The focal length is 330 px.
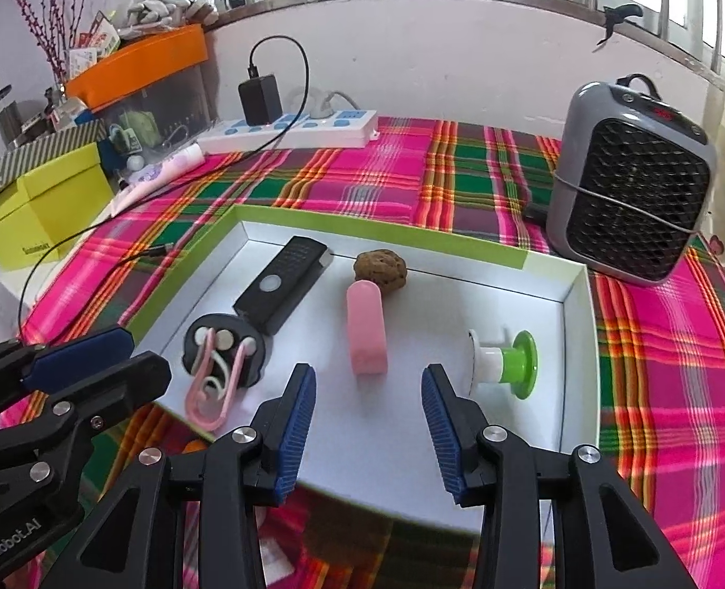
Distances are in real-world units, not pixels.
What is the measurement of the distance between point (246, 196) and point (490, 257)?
236mm

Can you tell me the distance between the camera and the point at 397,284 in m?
0.180

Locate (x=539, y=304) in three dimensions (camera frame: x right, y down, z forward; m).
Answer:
(0.109, 0.007, 0.179)

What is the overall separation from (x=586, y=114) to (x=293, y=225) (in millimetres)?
202

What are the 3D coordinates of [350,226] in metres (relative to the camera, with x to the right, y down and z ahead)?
(-0.007, -0.042, 0.197)

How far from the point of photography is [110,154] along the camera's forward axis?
423 millimetres

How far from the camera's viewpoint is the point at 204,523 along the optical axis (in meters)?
0.047

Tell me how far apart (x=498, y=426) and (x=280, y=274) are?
14.4 cm

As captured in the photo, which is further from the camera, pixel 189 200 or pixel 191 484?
pixel 189 200

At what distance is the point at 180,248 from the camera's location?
25.3 cm

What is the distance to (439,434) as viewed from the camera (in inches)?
3.52

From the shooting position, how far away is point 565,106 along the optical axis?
14.20 inches

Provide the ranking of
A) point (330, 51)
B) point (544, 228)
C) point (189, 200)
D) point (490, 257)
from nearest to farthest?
point (490, 257), point (544, 228), point (189, 200), point (330, 51)

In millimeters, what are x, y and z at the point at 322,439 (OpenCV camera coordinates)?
(-19, 68, 142)

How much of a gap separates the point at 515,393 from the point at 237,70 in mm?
634

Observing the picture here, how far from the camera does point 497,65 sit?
0.358 metres

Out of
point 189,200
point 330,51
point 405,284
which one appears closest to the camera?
point 405,284

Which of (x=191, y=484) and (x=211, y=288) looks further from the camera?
(x=211, y=288)

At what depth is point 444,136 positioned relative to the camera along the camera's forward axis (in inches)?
14.17

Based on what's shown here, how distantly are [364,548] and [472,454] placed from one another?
0.266 ft

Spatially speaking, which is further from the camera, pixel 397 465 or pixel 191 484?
pixel 397 465

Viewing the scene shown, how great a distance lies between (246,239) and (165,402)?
0.137 metres

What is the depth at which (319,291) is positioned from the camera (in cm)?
20.2
